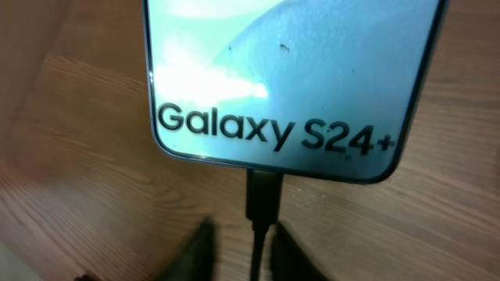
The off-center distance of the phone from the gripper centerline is 1.1cm right.
